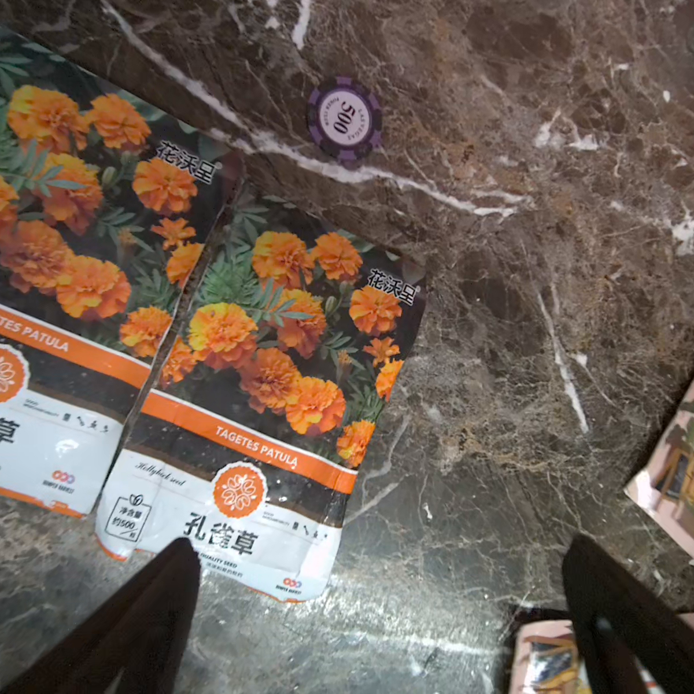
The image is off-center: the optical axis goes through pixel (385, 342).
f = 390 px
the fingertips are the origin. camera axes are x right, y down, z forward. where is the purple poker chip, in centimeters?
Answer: (-1.8, -16.4, 11.0)
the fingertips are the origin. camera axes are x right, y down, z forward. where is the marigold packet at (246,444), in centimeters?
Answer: (-6.3, -0.2, 9.1)
